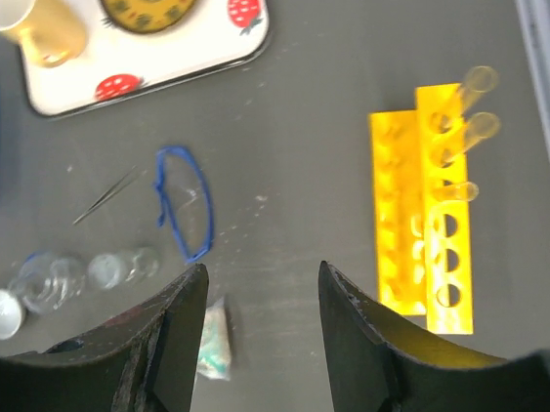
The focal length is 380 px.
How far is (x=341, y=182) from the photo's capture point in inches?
18.04

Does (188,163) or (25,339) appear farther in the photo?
(25,339)

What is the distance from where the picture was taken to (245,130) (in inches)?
19.02

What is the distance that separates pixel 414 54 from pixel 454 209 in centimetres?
20.7

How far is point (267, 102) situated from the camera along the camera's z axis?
48.0cm

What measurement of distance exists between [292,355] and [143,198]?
0.28 meters

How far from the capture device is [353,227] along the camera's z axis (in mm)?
453

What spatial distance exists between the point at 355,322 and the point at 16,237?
0.59 m

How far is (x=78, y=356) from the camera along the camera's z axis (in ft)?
0.20

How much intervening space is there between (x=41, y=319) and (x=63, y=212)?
15.4cm

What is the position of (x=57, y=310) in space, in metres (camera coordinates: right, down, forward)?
(-0.302, 0.145, 0.519)

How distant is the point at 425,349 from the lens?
0.232 ft

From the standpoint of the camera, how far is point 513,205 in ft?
1.39

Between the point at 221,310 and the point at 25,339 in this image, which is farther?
the point at 25,339

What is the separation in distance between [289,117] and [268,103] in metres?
0.03

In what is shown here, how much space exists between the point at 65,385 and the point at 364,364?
0.06 metres

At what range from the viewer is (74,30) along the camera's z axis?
49.8 centimetres

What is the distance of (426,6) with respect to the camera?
451 millimetres

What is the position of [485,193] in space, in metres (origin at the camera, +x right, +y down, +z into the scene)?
(0.235, -0.014, 0.428)

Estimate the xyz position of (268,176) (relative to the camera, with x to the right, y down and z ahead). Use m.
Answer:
(-0.008, -0.036, 0.475)

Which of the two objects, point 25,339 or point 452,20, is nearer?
point 452,20
